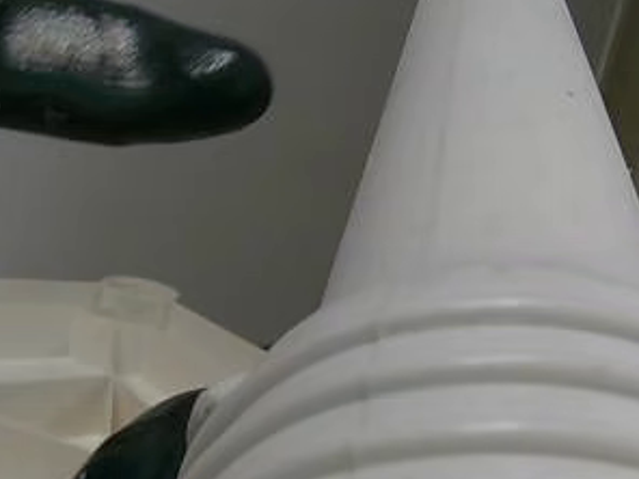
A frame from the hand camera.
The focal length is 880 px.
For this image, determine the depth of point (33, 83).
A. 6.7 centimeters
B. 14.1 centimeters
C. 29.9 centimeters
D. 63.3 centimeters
B
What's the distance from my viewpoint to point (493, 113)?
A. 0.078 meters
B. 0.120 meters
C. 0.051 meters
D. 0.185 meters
A
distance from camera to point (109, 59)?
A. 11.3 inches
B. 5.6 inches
B
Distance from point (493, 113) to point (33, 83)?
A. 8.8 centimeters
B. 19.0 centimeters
A
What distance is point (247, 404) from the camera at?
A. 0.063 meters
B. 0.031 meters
A
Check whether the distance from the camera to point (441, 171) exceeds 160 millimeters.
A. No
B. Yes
A
